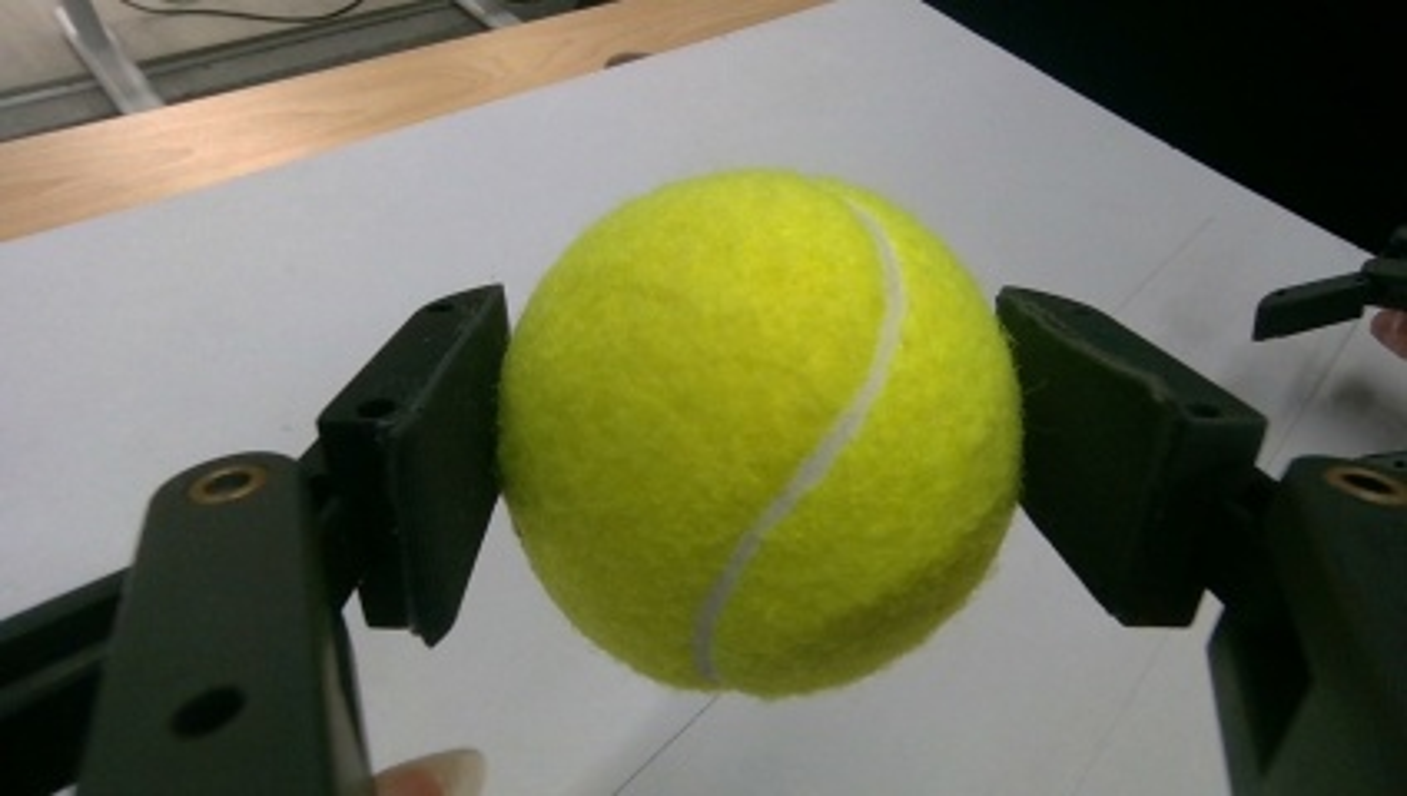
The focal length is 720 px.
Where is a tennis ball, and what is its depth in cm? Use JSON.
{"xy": [758, 422], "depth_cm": 7.5}
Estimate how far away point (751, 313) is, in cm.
7.6
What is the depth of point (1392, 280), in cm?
30.2
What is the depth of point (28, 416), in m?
0.236
